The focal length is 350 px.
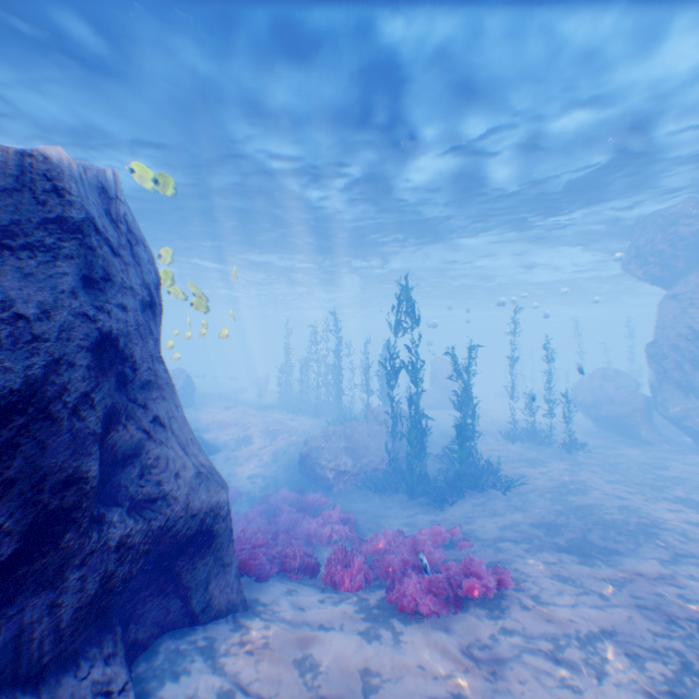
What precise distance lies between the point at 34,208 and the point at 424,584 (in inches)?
293

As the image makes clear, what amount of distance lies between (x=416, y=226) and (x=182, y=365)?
163 feet

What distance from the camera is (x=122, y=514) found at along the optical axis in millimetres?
3971

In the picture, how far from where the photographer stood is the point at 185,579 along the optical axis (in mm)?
4891

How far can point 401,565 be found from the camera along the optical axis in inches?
297

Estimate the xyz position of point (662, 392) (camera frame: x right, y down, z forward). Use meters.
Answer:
(15.82, 2.18, 17.67)

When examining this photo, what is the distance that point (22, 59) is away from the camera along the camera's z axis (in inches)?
394

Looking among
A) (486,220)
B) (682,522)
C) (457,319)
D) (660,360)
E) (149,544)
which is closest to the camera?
(149,544)

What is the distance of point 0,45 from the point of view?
9570 millimetres

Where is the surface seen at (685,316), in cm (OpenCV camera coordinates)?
(1665, -165, 1733)

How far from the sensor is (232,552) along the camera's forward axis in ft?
18.8

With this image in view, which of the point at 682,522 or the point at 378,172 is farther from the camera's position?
the point at 378,172

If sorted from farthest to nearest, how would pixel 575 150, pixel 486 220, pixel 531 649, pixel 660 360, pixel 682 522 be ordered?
pixel 486 220, pixel 660 360, pixel 575 150, pixel 682 522, pixel 531 649

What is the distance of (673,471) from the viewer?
1349cm

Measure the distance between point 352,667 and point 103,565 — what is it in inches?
136

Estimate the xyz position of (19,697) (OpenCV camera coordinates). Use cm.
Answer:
(-270, 284, 285)

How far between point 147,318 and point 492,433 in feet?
65.2

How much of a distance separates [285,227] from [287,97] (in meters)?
11.2

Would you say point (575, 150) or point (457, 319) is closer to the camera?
point (575, 150)

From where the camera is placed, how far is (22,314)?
3.11 m

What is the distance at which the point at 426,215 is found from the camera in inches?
807

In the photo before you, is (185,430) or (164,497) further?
(185,430)

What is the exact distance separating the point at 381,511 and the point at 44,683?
11106 mm
